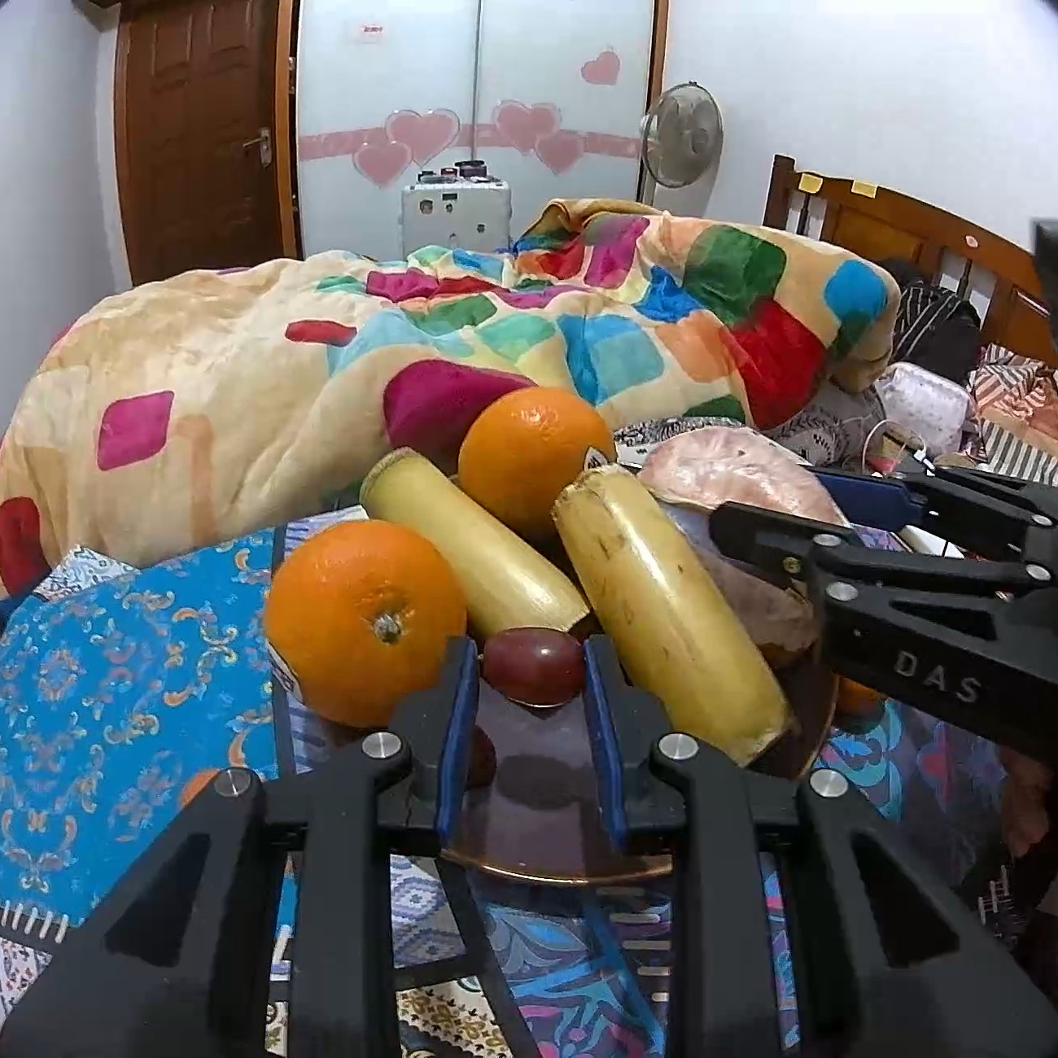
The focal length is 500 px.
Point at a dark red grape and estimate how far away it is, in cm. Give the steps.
Location: (533, 666)
Edges: (533, 628), (533, 708)
Span in the image = 708 - 628 = 80 px
Real span ≈ 1.9 cm
Distance = focal length × real span / span in the image = 500 × 1.9 / 80 = 11.9 cm
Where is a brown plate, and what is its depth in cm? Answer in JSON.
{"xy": [555, 847], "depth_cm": 11.5}
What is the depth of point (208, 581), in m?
0.203
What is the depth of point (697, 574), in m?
0.139
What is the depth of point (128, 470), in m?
0.342
